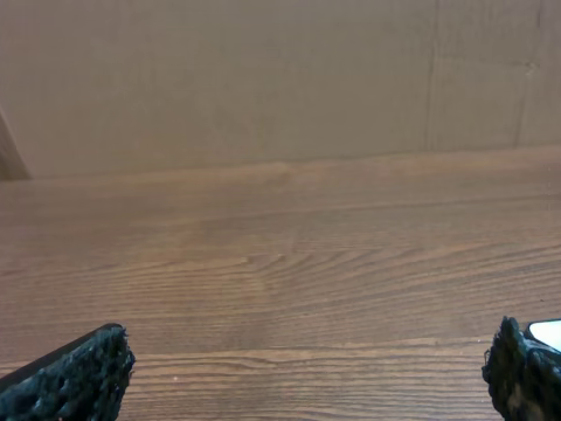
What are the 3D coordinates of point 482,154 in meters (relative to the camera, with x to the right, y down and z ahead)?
(0.308, -0.085, 0.551)

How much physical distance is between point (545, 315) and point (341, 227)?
0.215m

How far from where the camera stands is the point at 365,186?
51.0cm

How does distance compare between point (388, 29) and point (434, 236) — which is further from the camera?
point (388, 29)

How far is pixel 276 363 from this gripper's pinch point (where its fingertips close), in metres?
0.207

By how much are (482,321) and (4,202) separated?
0.660 metres

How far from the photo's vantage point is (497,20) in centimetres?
49.0

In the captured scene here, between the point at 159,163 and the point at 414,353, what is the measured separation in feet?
1.646

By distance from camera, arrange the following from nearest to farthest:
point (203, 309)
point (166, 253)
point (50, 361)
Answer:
point (50, 361) → point (203, 309) → point (166, 253)

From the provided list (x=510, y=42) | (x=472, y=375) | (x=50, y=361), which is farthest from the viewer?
(x=510, y=42)

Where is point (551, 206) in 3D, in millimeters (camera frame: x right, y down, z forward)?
(316, -5, 412)

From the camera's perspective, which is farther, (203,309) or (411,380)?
(203,309)

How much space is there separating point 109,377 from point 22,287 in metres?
0.394

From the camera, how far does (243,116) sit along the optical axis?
587mm

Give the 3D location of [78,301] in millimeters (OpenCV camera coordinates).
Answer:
(-192, 87, 381)

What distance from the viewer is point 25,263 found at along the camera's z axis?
449 millimetres

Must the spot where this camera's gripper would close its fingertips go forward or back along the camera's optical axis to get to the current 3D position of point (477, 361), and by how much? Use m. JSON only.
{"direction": "forward", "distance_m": 0.164}

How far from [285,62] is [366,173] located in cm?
19.6

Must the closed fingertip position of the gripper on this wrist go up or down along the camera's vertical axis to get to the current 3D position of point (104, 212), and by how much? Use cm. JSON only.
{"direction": "up", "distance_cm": 3.1}

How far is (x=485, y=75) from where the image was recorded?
52.6 cm

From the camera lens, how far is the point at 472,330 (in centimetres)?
28.2

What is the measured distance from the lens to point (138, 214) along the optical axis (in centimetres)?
51.8

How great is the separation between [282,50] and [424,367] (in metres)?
0.446

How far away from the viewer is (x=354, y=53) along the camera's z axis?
52.9cm

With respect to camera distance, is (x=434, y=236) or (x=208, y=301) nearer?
(x=208, y=301)

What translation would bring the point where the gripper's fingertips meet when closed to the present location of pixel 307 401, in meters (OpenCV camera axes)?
(0.011, 0.095, 0.160)

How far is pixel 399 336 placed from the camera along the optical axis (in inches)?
11.37
